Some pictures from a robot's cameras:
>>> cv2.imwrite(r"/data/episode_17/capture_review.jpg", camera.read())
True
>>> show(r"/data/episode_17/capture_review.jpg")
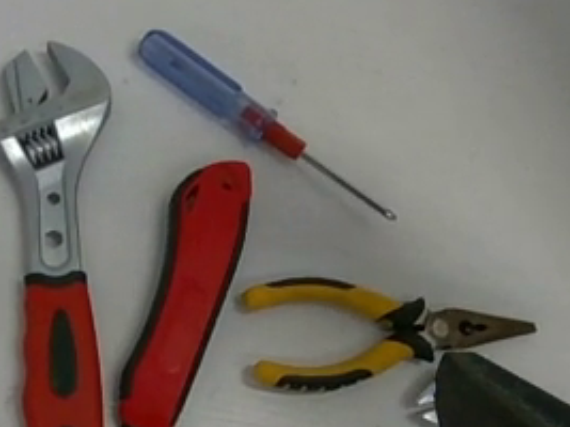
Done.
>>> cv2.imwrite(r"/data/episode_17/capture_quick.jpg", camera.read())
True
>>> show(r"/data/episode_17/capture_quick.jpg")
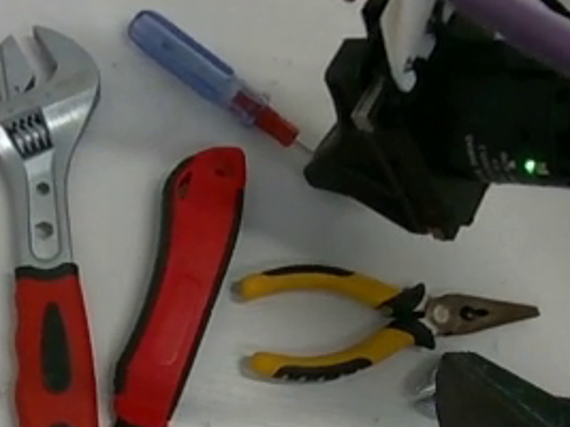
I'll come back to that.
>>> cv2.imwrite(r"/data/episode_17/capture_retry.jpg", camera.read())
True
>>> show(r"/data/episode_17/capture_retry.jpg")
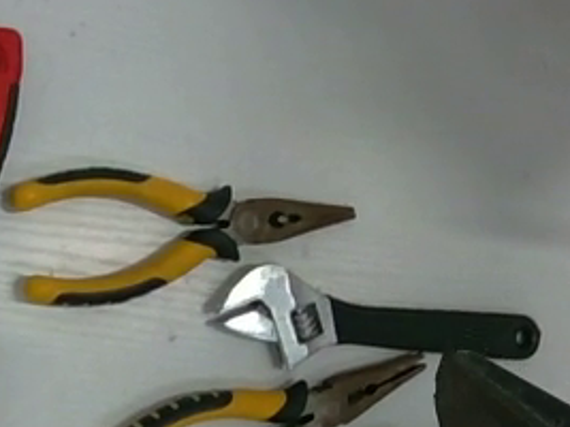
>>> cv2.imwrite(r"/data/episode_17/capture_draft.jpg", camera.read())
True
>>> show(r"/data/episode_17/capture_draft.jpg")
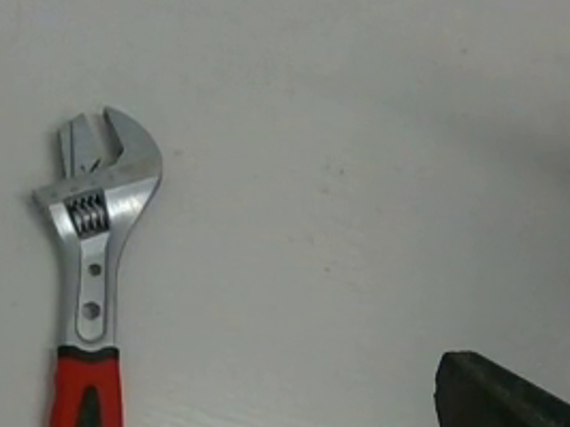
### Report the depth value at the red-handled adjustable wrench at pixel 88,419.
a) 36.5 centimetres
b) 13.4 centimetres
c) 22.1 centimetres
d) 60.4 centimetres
a

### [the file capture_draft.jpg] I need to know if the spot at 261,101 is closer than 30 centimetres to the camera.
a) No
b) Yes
a

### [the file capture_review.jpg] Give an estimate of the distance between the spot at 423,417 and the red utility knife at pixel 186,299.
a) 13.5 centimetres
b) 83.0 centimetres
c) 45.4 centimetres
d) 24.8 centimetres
a

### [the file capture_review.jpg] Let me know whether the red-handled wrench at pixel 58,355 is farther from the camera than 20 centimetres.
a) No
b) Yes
b

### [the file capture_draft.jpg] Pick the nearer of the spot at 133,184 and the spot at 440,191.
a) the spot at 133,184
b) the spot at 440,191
a

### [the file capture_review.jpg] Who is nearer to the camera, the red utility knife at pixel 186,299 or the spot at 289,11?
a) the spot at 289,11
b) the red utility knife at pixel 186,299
b

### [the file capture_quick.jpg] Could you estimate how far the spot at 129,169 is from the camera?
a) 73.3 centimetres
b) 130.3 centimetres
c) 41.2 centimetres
c

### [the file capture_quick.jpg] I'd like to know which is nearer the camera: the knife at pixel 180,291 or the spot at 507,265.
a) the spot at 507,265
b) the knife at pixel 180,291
b

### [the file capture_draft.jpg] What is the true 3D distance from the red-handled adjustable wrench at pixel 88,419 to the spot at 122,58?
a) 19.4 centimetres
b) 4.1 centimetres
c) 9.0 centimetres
a

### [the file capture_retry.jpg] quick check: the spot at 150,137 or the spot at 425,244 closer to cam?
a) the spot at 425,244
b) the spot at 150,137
b

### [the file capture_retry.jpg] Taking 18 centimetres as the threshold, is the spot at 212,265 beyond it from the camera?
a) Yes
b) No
a

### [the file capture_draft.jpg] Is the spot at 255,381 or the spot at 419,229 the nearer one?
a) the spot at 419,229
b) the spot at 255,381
b

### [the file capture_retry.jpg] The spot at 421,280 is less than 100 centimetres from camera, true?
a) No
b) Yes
b

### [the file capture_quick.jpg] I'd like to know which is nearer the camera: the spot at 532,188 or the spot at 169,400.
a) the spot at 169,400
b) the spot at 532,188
a

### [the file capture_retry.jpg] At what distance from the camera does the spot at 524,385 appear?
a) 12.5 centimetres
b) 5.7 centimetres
a

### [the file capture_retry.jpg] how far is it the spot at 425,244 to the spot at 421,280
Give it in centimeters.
1.9 centimetres

